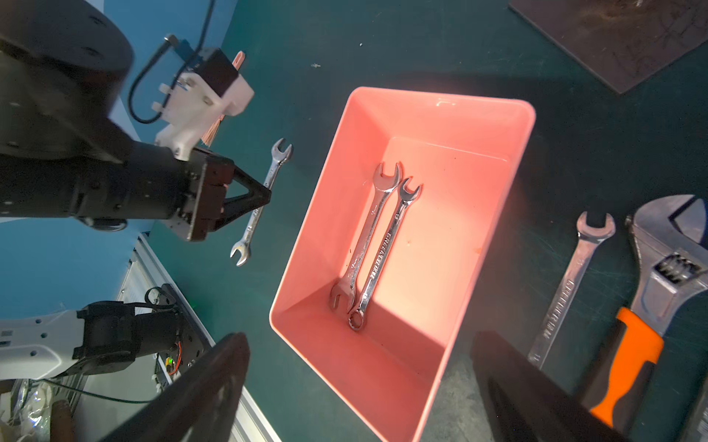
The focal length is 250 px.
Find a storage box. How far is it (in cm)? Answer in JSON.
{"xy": [455, 139], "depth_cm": 24.7}
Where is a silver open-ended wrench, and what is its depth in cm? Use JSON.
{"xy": [591, 235], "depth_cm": 19.6}
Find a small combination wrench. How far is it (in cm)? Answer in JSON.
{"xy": [384, 183], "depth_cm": 29.4}
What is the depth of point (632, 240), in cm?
18.3
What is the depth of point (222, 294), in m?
0.418
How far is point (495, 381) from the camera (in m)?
0.084
